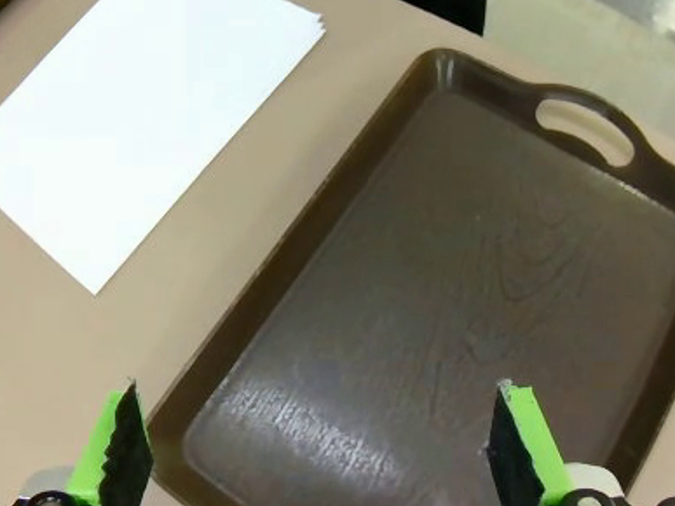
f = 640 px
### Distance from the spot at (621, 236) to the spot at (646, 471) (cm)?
16.1 cm.

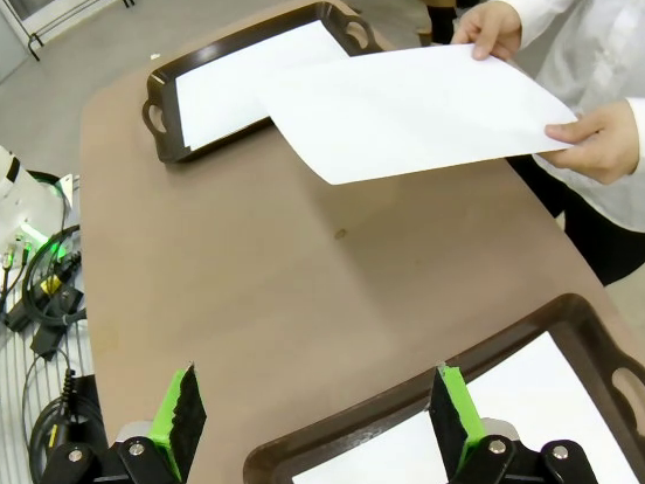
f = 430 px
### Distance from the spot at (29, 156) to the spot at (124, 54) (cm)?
82.5 cm.

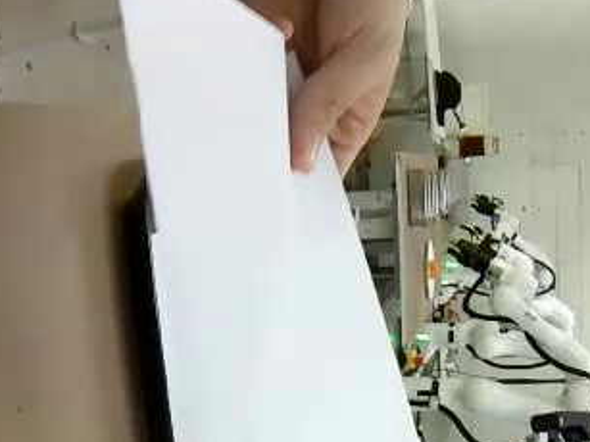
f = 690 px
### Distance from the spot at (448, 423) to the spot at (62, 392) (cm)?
230.4 cm.

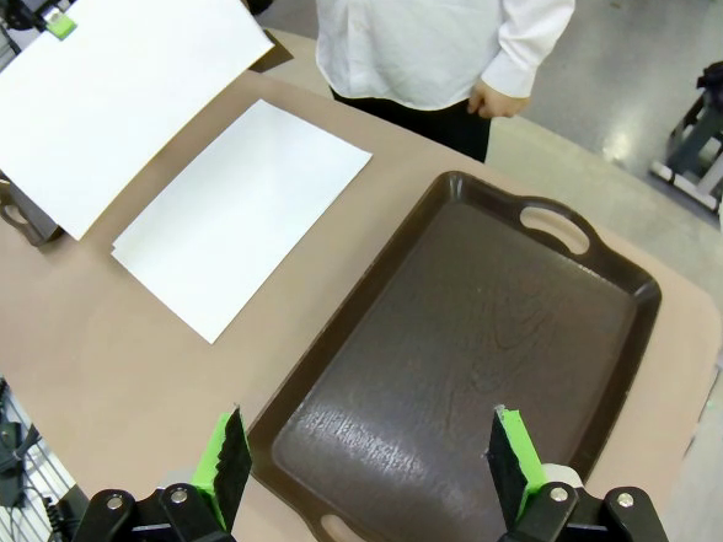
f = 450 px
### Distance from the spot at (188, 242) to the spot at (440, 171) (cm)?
32.9 cm.

